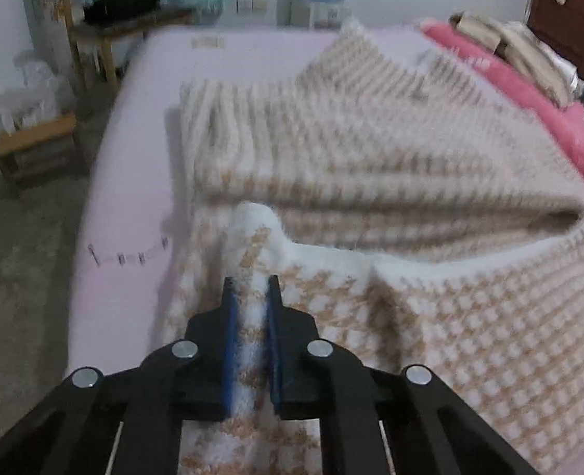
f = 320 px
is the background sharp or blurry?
pretty blurry
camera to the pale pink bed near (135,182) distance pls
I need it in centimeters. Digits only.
22.6
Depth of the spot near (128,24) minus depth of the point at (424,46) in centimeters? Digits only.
23.6
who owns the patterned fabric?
can't tell from the photo
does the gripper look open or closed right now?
it looks closed or nearly closed, with the fabric pinched between its fingers.
